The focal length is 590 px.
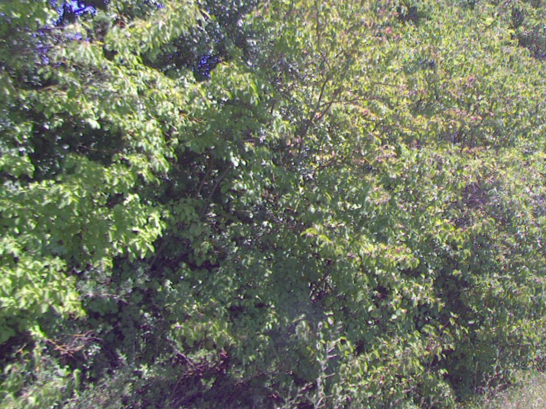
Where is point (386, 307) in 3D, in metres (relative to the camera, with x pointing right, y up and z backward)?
(1.12, -0.97, -5.71)

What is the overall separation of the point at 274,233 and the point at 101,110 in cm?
174

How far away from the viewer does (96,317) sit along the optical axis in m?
5.26

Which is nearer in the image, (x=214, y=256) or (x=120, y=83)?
(x=120, y=83)

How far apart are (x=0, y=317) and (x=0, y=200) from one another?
0.78 meters

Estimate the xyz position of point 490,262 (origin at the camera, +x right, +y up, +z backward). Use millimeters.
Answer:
(2138, -547, -5689)

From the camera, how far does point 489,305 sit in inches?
235

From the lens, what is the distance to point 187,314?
203 inches

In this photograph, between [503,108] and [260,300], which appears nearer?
[260,300]

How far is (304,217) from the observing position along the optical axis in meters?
4.75

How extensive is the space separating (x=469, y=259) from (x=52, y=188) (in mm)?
4195

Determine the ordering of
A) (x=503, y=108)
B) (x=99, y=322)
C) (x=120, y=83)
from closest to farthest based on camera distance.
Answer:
(x=120, y=83) → (x=99, y=322) → (x=503, y=108)

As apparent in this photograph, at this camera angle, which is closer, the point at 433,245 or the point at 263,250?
the point at 263,250

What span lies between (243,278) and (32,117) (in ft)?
7.08

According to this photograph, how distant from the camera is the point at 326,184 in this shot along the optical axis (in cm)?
443

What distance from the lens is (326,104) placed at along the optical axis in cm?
545

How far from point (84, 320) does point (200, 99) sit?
215cm

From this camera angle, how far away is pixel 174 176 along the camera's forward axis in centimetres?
589

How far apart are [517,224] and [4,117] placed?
4.68m

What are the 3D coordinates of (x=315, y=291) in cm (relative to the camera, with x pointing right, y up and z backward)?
(41, -80, -555)

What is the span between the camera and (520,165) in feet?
21.7

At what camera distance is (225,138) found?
5.37 meters

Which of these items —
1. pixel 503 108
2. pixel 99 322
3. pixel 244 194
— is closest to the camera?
pixel 244 194
